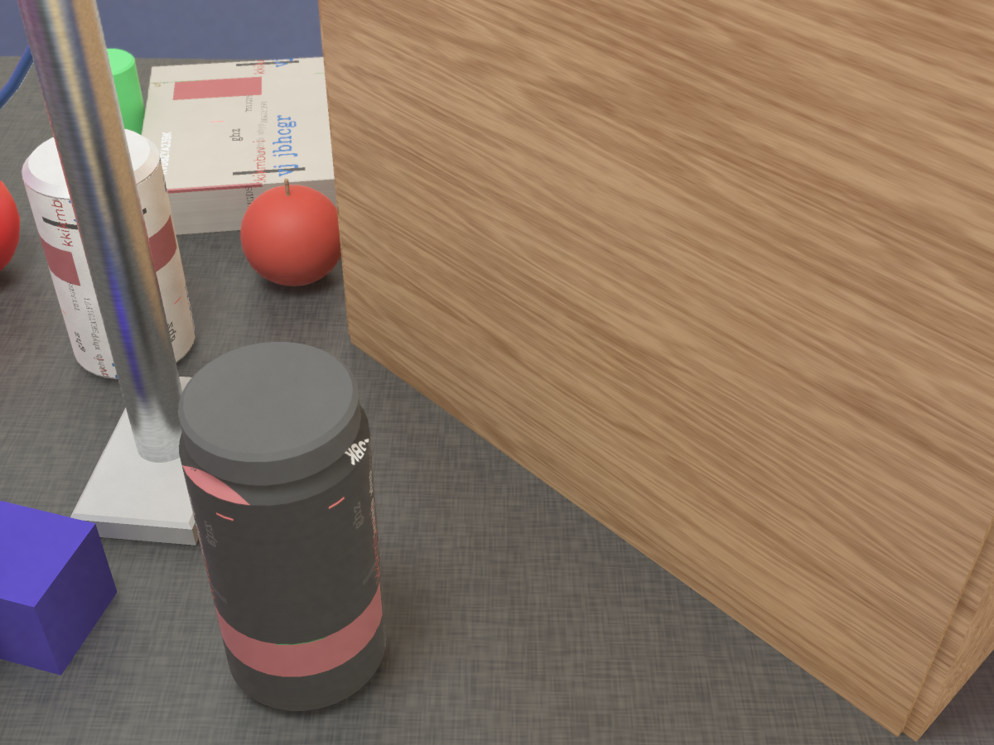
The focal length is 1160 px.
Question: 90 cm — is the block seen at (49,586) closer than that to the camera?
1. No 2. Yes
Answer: 2.

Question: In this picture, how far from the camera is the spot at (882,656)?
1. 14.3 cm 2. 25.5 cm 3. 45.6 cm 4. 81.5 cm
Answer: 3.

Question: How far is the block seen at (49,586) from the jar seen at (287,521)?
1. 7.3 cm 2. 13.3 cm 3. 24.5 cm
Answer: 2.

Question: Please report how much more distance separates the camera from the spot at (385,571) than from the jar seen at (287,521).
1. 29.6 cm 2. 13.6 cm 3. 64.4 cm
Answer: 2.

